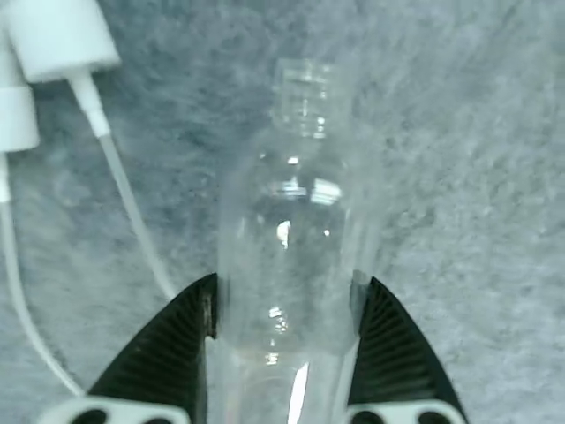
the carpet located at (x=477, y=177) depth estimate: 12.9 centimetres
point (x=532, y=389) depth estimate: 16.3 centimetres
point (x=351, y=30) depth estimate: 11.2 centimetres
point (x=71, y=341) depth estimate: 15.3 centimetres
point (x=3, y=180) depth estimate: 12.4 centimetres
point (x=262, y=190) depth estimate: 12.1 centimetres
